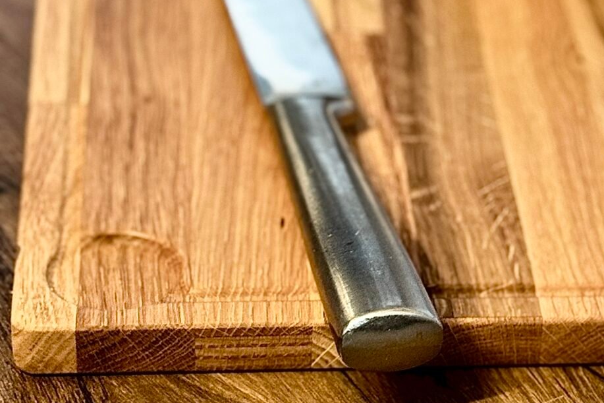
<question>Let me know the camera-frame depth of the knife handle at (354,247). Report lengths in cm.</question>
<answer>About 67.0 cm</answer>
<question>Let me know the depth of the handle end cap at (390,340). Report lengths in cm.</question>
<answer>About 65.2 cm</answer>
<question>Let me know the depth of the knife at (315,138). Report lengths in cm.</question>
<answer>About 72.5 cm</answer>
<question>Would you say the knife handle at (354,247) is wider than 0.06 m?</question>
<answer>Nope</answer>
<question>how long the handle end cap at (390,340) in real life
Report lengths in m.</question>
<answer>About 0.032 m</answer>
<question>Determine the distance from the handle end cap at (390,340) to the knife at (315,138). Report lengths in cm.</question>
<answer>About 9.8 cm</answer>
